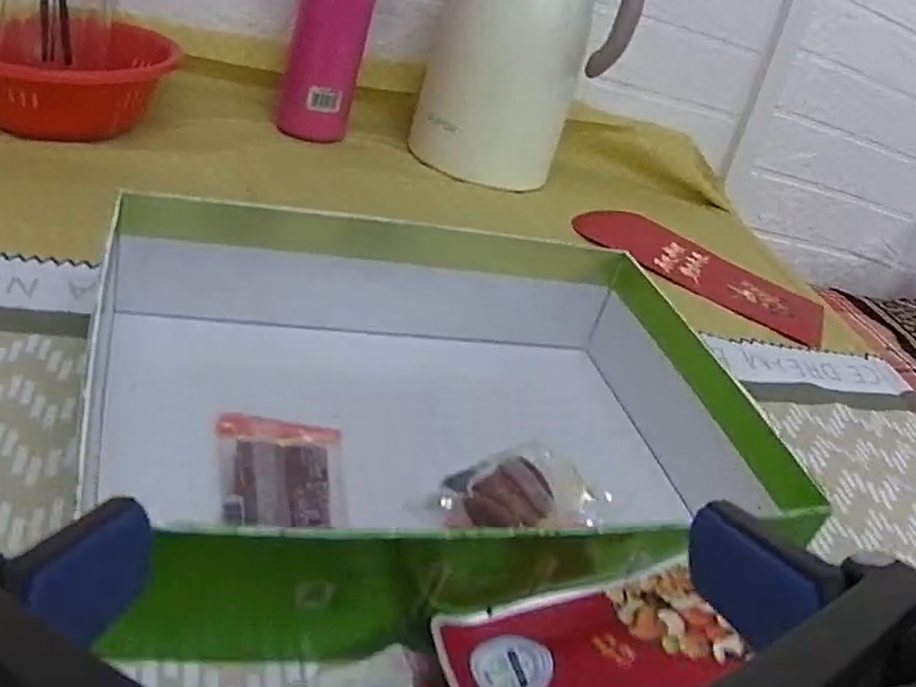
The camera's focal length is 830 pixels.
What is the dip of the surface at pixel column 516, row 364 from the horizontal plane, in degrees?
4

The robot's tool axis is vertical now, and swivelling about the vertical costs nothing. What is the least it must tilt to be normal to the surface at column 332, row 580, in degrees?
88

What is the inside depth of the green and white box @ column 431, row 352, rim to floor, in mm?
65

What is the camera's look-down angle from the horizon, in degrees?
31

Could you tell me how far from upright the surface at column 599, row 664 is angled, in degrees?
68

